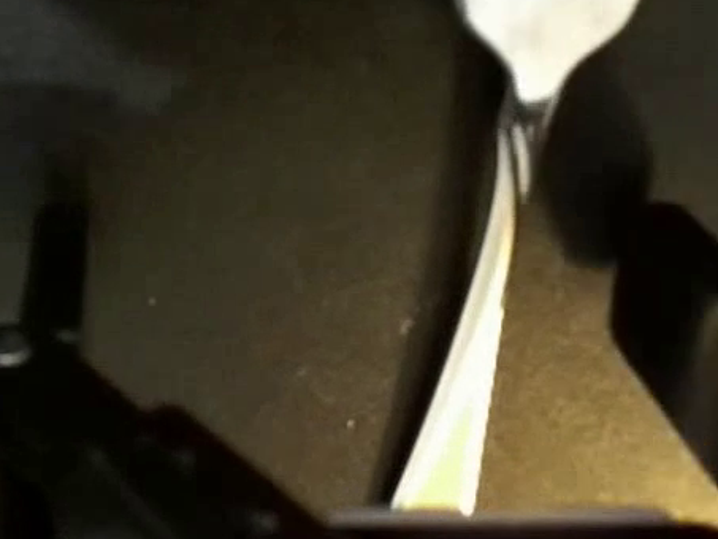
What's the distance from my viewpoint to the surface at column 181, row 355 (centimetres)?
17.7 cm

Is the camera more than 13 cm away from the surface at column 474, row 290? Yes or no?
Yes

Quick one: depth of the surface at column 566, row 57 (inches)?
6.2 in

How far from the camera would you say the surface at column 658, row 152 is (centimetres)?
17.0 cm

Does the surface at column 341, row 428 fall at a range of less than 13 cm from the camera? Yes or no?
No

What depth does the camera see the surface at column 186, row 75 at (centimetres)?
15.3 cm

